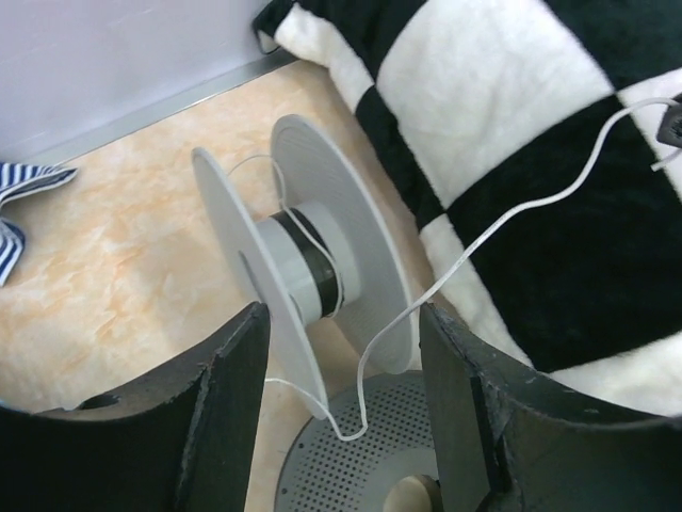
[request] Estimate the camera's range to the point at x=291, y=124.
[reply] 301 mm
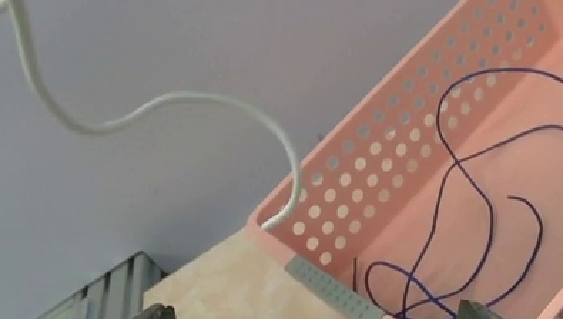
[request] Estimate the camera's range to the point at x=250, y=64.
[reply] 541 mm
